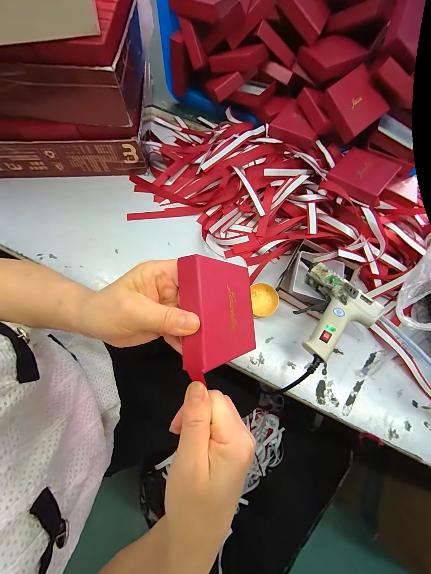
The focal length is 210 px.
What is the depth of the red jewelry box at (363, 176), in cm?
37.9
